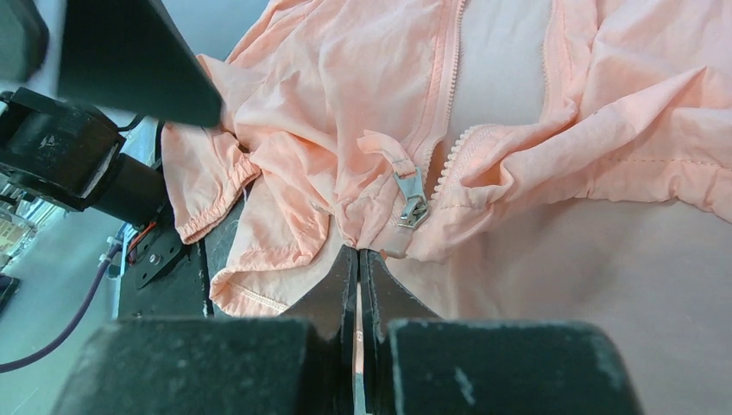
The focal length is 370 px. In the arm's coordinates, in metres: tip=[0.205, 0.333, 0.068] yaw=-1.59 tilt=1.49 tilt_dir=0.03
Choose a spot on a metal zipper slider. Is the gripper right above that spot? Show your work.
Metal zipper slider: pixel (411, 201)
Going straight down, the gripper lands at: (360, 250)
Offset right in the picture ≈ 0.027 m
Offset up in the picture ≈ 0.009 m
Picture right, in the arm's axes = (cos(yaw), sin(yaw)) = (cos(-1.59), sin(-1.59)) = (-0.019, -1.000)
Picture up, in the arm's axes = (-sin(yaw), cos(yaw)) = (1.000, -0.019)
Move = offset right × picture right + offset up × picture up = 0.027 × (-0.019, -1.000) + 0.009 × (1.000, -0.019) = (0.008, -0.027) m
Target = tip + move = (0.205, 0.333) + (0.008, -0.027) = (0.213, 0.306) m
Length of the move = √(0.008² + (-0.027)²) = 0.028 m
Lined up (within 0.02 m)? 0.028 ≥ 0.02, so no
